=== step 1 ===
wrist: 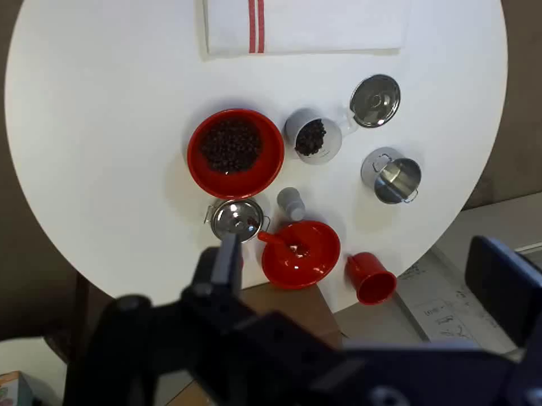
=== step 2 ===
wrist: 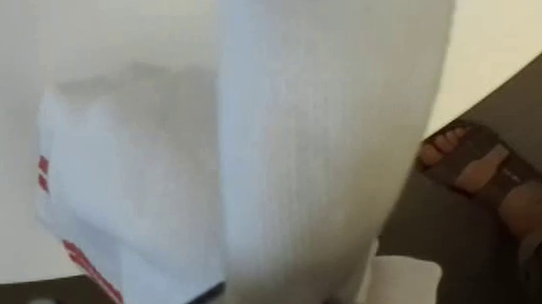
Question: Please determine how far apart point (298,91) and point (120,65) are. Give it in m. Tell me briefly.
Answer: Point (298,91) and point (120,65) sit about 0.234 m from each other.

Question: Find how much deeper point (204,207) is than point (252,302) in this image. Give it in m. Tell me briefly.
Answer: Point (204,207) sits deeper in the scene than point (252,302), by 0.048 m.

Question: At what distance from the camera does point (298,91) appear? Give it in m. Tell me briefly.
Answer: Point (298,91) appears at a camera distance of 0.173 m.

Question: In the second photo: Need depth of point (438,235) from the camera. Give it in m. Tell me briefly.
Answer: From the lens, point (438,235) is about 1.345 m away.

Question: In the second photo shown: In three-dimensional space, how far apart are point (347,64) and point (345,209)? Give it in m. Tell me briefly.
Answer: The actual distance between point (347,64) and point (345,209) is close to 0.034 m.

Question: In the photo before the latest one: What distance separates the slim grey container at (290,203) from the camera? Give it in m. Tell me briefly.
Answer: The estimated depth of the slim grey container at (290,203) from the camera is 0.758 m.

